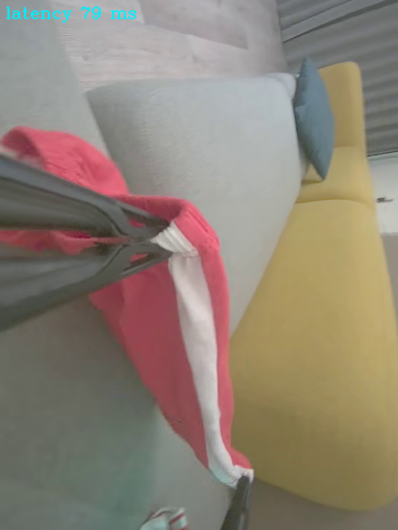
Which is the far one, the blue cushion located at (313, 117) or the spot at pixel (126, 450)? the blue cushion located at (313, 117)
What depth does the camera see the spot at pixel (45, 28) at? 22cm
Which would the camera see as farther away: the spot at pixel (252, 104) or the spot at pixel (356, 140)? the spot at pixel (356, 140)
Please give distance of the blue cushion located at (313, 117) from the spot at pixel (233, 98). 86cm
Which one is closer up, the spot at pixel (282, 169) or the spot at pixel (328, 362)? the spot at pixel (328, 362)
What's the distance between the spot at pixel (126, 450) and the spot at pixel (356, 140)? 264cm
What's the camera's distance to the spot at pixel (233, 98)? 61cm
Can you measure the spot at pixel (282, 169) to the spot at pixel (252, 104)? 30cm
